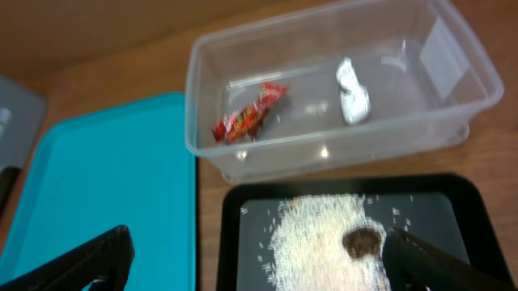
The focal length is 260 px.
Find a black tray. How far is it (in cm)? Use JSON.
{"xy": [235, 242], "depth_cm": 32.6}
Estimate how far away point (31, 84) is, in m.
0.596
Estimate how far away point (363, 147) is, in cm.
31.3
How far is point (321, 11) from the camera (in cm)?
34.1
